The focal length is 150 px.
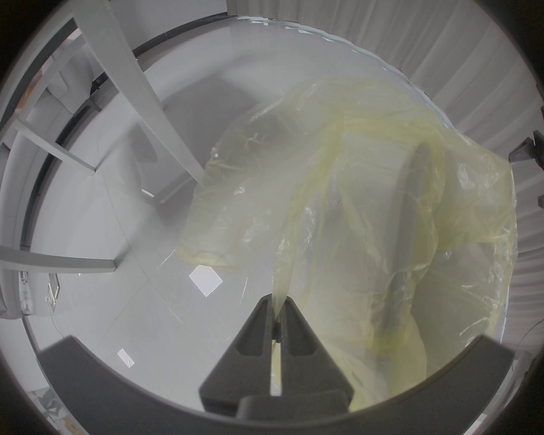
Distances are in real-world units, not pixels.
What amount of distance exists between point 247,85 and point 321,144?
1.120 feet

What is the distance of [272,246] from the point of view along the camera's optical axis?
0.896 feet

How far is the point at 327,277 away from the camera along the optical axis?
0.24 metres

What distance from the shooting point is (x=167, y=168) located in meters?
0.31

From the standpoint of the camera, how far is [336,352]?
204 millimetres

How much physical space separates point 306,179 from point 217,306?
300mm

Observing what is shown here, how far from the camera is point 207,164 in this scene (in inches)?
12.49

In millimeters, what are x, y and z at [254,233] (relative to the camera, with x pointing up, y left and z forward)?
(-29, 31, 268)

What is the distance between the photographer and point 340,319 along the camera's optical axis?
0.731 ft

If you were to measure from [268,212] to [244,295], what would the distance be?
163 mm

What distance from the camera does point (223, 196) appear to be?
0.29 metres

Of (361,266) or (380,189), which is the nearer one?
(361,266)

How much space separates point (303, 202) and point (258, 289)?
0.599ft

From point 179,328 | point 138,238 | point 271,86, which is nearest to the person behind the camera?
point 179,328

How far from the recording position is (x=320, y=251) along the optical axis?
0.25 m

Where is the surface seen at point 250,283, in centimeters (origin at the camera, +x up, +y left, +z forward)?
(-12.3, 3.9, 26.5)

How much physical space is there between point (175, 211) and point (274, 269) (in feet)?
0.79

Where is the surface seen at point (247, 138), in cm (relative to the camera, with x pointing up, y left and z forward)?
(17.2, 5.4, 30.3)

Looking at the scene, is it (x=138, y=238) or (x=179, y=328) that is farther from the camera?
(x=138, y=238)

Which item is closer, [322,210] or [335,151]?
[322,210]

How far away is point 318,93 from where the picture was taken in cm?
37.4

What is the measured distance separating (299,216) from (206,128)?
329 mm

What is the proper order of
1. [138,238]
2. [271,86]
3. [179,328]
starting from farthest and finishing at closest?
[271,86] > [138,238] > [179,328]
